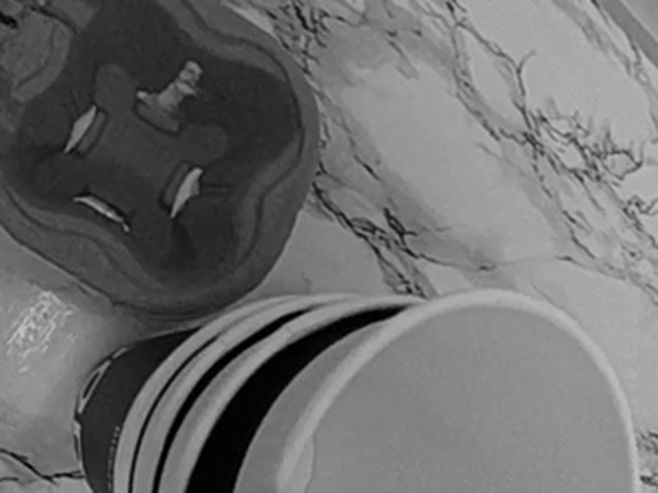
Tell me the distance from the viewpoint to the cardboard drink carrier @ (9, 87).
21.2 cm
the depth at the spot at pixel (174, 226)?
26.8 cm
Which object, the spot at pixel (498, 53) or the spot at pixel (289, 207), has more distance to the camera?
the spot at pixel (498, 53)
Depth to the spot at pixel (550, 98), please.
36.6 cm
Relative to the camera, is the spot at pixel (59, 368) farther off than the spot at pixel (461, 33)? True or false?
false
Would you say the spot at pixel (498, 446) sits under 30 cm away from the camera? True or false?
true
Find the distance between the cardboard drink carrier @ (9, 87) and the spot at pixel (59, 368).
9.9 cm
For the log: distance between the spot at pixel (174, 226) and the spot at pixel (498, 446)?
15.3 cm
